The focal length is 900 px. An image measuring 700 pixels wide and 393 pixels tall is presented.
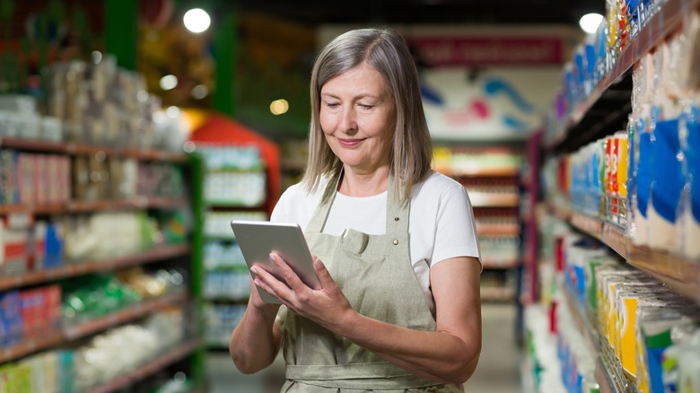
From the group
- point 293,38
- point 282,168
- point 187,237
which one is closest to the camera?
point 187,237

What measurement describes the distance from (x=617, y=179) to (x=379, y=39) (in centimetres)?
68

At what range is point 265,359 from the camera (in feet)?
7.48

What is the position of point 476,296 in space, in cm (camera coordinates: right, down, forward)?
(29, 23, 204)

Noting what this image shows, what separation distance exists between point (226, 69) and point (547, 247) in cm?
573

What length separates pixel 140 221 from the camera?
6.30 m

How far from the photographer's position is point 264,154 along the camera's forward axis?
9719 mm

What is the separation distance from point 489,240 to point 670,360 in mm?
12534

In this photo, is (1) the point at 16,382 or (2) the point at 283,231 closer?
(2) the point at 283,231

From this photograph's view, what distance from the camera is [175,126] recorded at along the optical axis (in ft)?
22.3

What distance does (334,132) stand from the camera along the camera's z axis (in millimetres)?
2121

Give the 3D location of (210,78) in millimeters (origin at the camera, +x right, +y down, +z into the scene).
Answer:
(-1789, -1513, 11477)

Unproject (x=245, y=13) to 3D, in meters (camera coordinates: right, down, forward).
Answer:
(-1.58, -2.77, 13.52)

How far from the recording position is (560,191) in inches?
197

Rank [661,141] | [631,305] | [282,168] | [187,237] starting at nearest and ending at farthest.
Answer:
[661,141], [631,305], [187,237], [282,168]

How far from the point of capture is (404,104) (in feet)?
6.91

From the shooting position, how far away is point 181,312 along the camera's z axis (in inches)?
271

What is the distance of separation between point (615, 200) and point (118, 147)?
13.4 feet

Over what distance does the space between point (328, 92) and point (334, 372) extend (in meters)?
0.66

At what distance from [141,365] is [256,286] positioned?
4.05 meters

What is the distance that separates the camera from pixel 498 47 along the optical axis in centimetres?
1145

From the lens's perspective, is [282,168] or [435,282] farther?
[282,168]

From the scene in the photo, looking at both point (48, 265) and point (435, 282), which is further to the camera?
point (48, 265)
